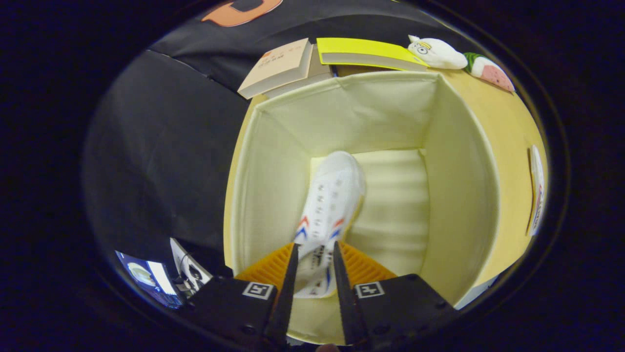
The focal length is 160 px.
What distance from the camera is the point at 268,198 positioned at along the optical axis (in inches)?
6.25

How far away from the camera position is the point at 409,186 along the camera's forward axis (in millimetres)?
192

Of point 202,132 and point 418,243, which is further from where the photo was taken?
point 202,132

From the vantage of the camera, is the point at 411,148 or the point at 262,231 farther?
the point at 411,148

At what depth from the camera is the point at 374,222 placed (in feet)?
0.671

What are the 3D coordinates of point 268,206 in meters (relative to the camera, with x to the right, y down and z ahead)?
(-0.051, 0.032, 0.159)

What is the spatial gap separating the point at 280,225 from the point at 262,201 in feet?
0.146

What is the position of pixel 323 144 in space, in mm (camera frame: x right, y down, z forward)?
(10, -55, 213)

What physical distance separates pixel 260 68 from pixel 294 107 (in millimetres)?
262

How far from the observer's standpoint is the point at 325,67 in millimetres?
236

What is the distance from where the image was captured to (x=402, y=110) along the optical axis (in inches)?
4.99

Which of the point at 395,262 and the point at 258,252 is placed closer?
the point at 258,252

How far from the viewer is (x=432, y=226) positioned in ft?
0.504

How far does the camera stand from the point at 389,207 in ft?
0.656

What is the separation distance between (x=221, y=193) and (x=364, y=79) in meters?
0.828

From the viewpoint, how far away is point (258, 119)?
14.0cm

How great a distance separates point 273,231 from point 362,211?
0.416ft

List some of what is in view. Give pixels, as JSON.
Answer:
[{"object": "yellow-covered book", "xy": [366, 51]}, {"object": "white plush toy", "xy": [437, 53]}, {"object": "watermelon-patterned plush", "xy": [490, 72]}]
